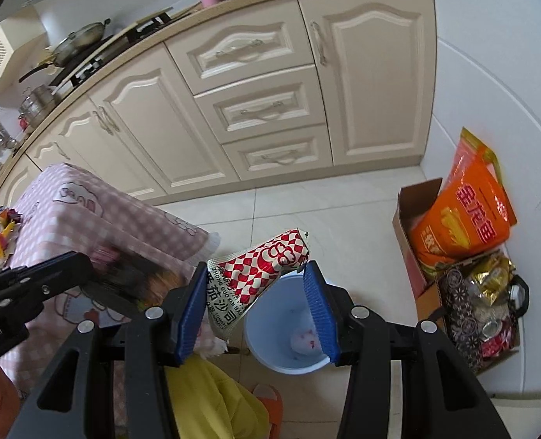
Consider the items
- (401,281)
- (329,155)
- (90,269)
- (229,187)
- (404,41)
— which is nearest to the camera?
(90,269)

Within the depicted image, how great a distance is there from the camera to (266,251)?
0.397 feet

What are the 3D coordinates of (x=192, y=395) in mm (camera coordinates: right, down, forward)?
(-117, 282, 290)

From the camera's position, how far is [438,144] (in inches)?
27.18

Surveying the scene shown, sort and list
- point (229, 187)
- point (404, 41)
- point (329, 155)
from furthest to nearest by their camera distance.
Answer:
point (229, 187), point (329, 155), point (404, 41)

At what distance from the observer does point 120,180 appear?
41.54 inches

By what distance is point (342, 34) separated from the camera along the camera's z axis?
49.8 cm

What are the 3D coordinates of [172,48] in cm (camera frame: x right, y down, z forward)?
(-28.6, -50.5, 53.7)

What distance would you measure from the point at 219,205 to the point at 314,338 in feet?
2.406

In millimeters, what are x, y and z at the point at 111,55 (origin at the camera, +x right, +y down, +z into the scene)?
(-681, -700, 683)

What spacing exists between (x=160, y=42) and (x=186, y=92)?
19.8 cm

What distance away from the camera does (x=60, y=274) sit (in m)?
0.096

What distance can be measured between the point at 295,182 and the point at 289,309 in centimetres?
56.5

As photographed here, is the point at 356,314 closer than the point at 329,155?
Yes

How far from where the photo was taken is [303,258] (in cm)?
12.5

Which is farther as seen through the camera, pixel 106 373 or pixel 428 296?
pixel 428 296

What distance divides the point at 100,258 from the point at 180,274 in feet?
0.485

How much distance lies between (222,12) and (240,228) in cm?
81.4

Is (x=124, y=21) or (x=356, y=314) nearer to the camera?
(x=356, y=314)

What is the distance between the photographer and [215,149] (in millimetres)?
893

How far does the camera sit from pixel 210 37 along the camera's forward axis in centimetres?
52.0

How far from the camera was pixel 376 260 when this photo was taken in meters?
0.782

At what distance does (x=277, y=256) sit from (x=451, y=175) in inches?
25.59
